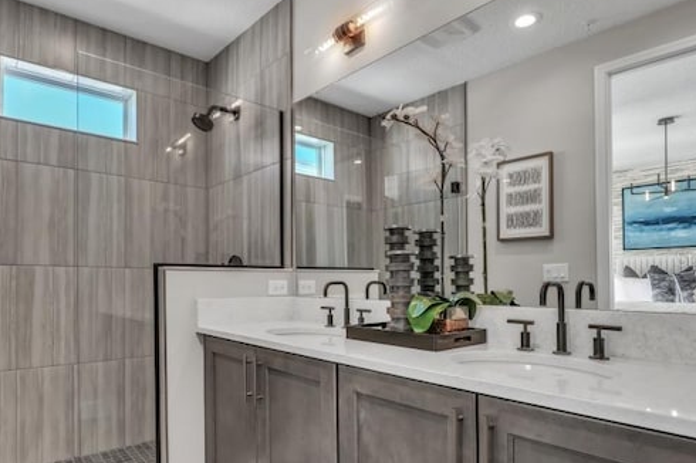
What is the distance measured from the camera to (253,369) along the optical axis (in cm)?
172

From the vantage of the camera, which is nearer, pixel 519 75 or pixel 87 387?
pixel 519 75

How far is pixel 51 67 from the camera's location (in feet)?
8.49

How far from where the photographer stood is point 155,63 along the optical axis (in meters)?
3.11

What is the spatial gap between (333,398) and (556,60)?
1333mm

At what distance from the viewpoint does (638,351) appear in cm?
131

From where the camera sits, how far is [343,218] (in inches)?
94.0

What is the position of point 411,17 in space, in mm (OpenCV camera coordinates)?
(271, -940, 2052)

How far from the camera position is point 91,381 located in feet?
7.74

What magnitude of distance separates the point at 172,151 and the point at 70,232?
764 mm

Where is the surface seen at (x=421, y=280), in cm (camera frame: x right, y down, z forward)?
(29, 20, 181)

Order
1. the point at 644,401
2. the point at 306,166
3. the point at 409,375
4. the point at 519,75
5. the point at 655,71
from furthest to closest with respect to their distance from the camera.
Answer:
the point at 306,166
the point at 519,75
the point at 655,71
the point at 409,375
the point at 644,401

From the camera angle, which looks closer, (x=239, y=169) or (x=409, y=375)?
(x=409, y=375)

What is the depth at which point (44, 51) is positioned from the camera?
263 centimetres

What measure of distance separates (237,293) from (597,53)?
184 centimetres

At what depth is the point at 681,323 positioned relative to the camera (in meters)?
1.25

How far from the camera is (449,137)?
1836 mm

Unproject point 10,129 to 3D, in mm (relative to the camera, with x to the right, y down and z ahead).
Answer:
(-1919, -576, 2421)

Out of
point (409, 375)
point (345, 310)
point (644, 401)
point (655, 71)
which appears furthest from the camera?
point (345, 310)

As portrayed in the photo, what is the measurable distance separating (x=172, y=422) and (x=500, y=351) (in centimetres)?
151

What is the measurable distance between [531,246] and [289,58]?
190 centimetres

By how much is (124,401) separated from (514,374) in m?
2.11

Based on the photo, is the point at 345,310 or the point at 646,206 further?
the point at 345,310
